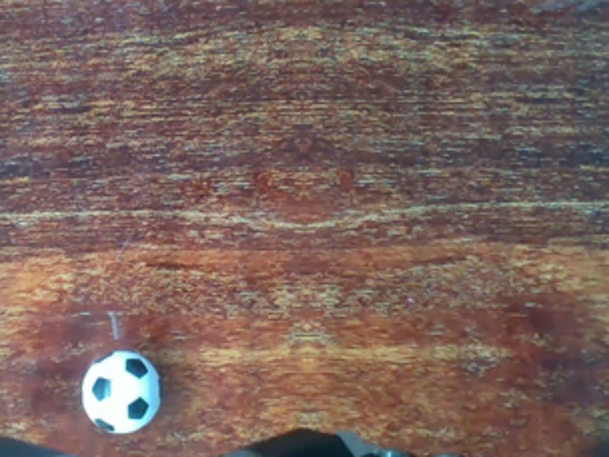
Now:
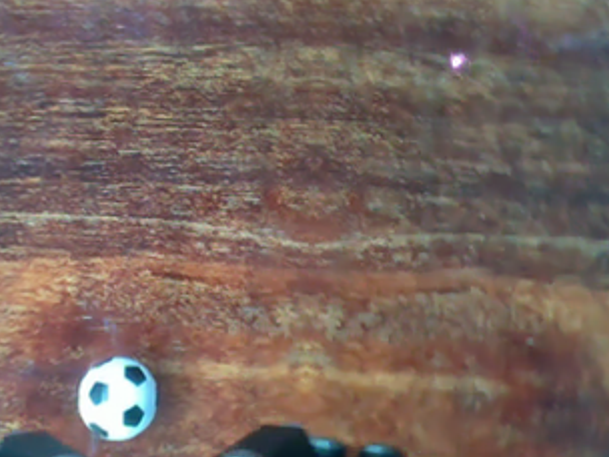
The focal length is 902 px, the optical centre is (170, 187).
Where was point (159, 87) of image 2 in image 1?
[141, 77]
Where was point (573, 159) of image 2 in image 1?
[563, 122]
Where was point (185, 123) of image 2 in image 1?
[170, 112]
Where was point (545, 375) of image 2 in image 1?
[547, 337]
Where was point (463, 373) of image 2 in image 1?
[464, 341]
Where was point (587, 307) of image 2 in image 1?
[585, 267]
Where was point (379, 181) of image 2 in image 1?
[369, 157]
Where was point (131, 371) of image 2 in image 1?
[132, 364]
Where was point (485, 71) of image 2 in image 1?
[469, 39]
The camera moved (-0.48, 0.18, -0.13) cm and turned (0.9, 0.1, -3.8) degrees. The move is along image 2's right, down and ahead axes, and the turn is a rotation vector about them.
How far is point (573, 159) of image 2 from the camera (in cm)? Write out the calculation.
Same point in image 1: (563, 122)
Lens distortion: small
With the camera's turn undone = (563, 122) rotated by (-0.9, -0.1, 3.8) degrees = (564, 162)
Parallax in x = 564 - 573 = -9 px, too small to triangulate
Depth ~ 43.3 cm
